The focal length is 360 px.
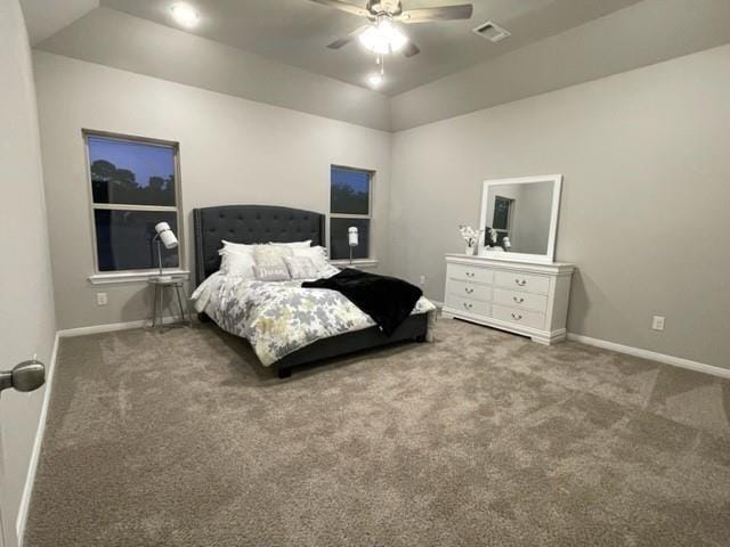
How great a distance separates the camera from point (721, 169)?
9.62 ft

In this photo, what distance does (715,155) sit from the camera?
295 cm

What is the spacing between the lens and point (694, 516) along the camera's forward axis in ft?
5.06

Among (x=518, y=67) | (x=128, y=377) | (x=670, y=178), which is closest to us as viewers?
(x=128, y=377)

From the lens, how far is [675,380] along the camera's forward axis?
9.53ft

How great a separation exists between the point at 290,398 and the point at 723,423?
2776mm

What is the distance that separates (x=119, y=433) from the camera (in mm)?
2008

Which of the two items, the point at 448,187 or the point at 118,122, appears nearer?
the point at 118,122

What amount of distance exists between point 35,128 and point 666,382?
554 centimetres

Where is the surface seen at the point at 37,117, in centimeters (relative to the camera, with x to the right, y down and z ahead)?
(-288, -137, 318)

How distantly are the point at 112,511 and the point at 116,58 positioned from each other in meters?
3.87

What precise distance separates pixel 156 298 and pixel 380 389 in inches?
113

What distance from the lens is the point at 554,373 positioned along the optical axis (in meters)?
2.99

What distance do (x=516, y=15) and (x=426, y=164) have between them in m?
2.42

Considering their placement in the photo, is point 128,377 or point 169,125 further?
point 169,125

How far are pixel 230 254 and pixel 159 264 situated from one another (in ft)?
3.02

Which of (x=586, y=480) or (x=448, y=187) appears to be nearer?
(x=586, y=480)

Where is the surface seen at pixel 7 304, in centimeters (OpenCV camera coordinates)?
(-134, 12, 136)

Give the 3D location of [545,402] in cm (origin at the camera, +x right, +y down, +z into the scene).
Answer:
(124, 89, 248)

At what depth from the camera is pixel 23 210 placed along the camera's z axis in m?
1.99

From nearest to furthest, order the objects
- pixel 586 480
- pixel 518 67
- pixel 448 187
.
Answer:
pixel 586 480 < pixel 518 67 < pixel 448 187

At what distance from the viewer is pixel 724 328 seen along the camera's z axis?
9.77ft

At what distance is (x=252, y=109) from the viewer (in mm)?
4441
